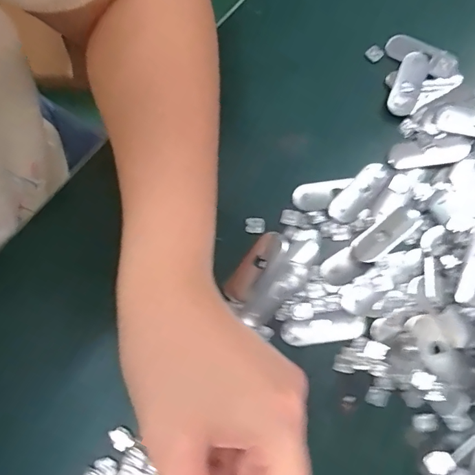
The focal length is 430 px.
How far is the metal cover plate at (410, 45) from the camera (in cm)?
29.8
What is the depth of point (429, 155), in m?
0.285
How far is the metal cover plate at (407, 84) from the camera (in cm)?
29.5
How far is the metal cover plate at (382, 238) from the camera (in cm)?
27.6
